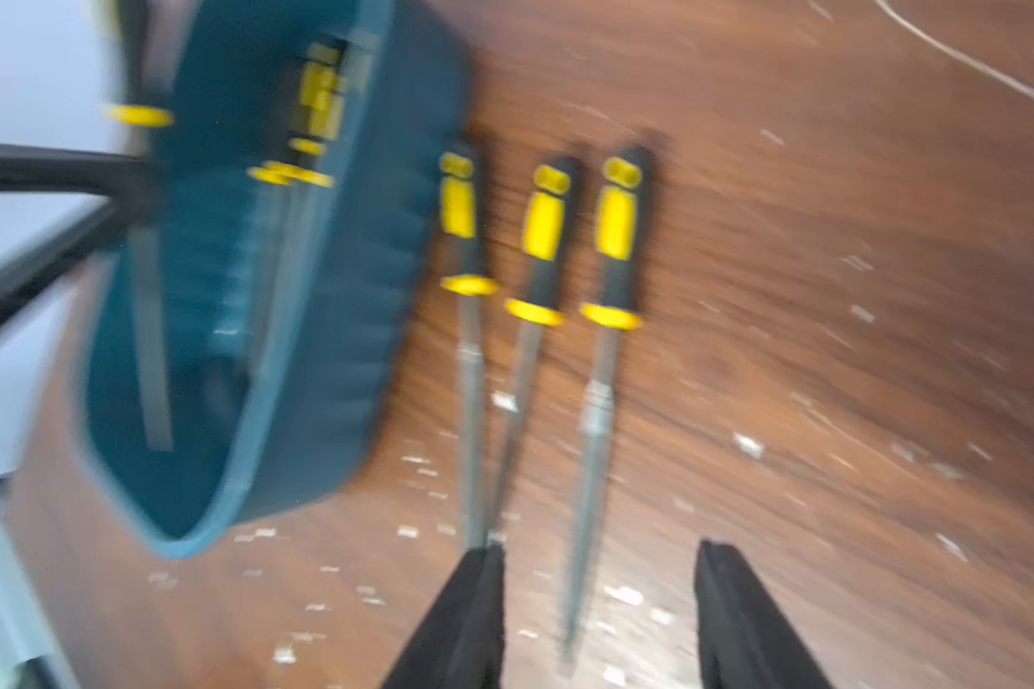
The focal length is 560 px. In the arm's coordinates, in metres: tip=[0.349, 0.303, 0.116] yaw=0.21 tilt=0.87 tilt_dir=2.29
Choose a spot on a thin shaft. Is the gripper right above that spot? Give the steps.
Thin shaft: pixel (597, 398)
Where the gripper would land: (746, 514)
Error right in the image ≈ -0.050 m
Error up in the image ≈ 0.034 m
Image right, in the arm's axes = (cos(yaw), sin(yaw)) = (cos(0.21), sin(0.21)) = (0.978, 0.208)
Image up, in the arm's axes = (-sin(yaw), cos(yaw)) = (-0.208, 0.978)
Move = error right × image right + error up × image up = -0.050 × (0.978, 0.208) + 0.034 × (-0.208, 0.978) = (-0.056, 0.023) m
Goal = tip + move = (0.349, 0.303) + (-0.056, 0.023) = (0.293, 0.326) m
Length of the move = √((-0.056)² + 0.023²) = 0.061 m
Lined up (within 0.02 m)? 0.061 ≥ 0.02, so no
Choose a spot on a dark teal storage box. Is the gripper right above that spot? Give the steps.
Dark teal storage box: pixel (273, 436)
Where the gripper would land: (746, 514)
Error right in the image ≈ -0.156 m
Error up in the image ≈ 0.020 m
Image right, in the arm's axes = (cos(yaw), sin(yaw)) = (cos(0.21), sin(0.21)) = (0.978, 0.208)
Image up, in the arm's axes = (-sin(yaw), cos(yaw)) = (-0.208, 0.978)
Move = error right × image right + error up × image up = -0.156 × (0.978, 0.208) + 0.020 × (-0.208, 0.978) = (-0.157, -0.013) m
Goal = tip + move = (0.349, 0.303) + (-0.157, -0.013) = (0.192, 0.290) m
Length of the move = √((-0.157)² + (-0.013)²) = 0.158 m
Lined up (within 0.02 m)? 0.158 ≥ 0.02, so no
